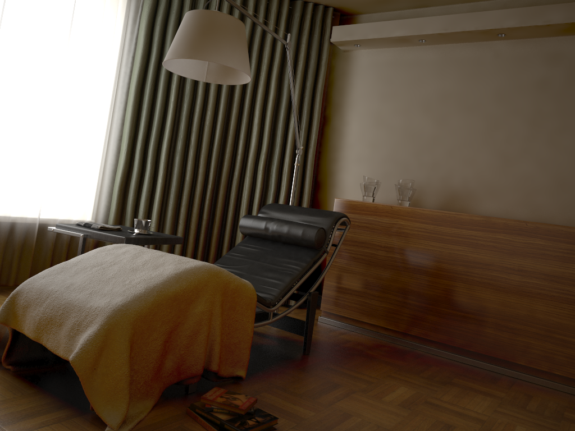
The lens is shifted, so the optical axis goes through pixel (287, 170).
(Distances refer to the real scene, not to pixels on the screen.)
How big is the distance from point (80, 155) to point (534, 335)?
10.3 ft

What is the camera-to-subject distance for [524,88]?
3410 mm

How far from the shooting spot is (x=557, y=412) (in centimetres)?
236

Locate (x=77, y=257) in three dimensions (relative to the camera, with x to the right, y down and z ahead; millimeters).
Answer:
(-914, 378, 2157)

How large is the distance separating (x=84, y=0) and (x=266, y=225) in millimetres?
2061

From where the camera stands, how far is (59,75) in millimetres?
3366

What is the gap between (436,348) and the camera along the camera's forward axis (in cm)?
311

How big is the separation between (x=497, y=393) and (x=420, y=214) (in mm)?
1138

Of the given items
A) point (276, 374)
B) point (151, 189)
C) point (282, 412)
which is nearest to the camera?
point (282, 412)

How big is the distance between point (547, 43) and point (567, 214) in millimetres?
1162

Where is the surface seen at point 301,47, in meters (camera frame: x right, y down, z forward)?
(0.11, -1.01, 4.06)

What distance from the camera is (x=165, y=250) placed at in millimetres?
3732

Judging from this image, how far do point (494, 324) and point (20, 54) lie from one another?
11.0ft

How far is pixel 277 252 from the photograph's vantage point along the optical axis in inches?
115

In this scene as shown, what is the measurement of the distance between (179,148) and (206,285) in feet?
6.41

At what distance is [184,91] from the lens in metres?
3.85

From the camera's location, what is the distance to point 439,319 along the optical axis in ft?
10.1

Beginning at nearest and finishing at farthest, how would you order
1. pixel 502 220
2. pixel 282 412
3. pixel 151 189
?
pixel 282 412 < pixel 502 220 < pixel 151 189

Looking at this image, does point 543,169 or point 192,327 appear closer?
point 192,327

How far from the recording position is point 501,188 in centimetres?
341

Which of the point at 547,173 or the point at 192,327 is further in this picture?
the point at 547,173

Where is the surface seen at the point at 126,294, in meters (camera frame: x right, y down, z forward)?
(-0.58, 0.45, 1.79)

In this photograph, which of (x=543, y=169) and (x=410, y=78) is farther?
(x=410, y=78)
